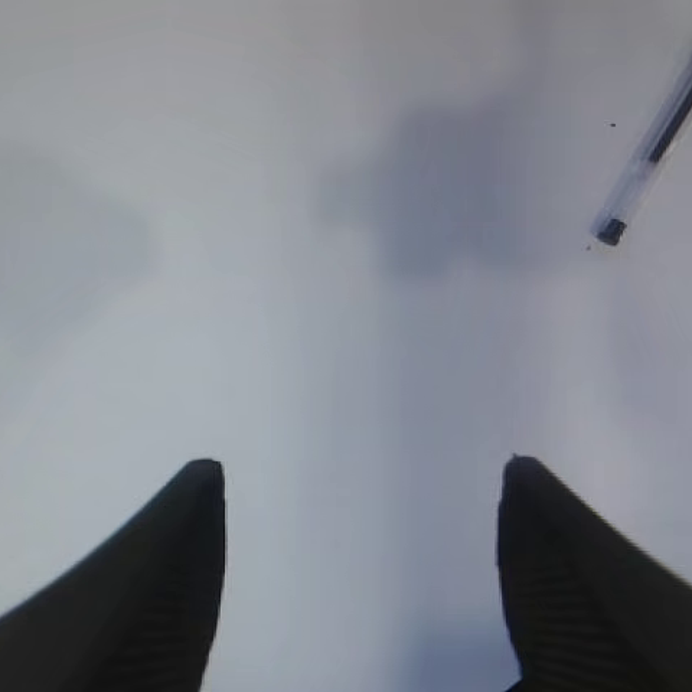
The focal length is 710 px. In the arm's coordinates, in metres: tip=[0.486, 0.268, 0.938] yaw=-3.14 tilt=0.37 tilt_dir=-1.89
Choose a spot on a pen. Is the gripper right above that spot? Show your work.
Pen: pixel (636, 180)
Where the gripper would land: (307, 396)
Gap right in the picture ≈ 0.134 m
Gap up in the picture ≈ 0.089 m
Picture right, in the arm's axes = (cos(yaw), sin(yaw)) = (cos(-3.14), sin(-3.14)) = (-1.000, -0.002)
Picture up, in the arm's axes = (-sin(yaw), cos(yaw)) = (0.002, -1.000)
Move = gap right × picture right + gap up × picture up = 0.134 × (-1.000, -0.002) + 0.089 × (0.002, -1.000) = (-0.134, -0.089) m
Goal = tip + move = (0.486, 0.268) + (-0.134, -0.089) = (0.352, 0.179) m
Distance to move = √((-0.134)² + (-0.089)²) = 0.161 m
Lined up (within 0.02 m)? 0.161 ≥ 0.02, so no
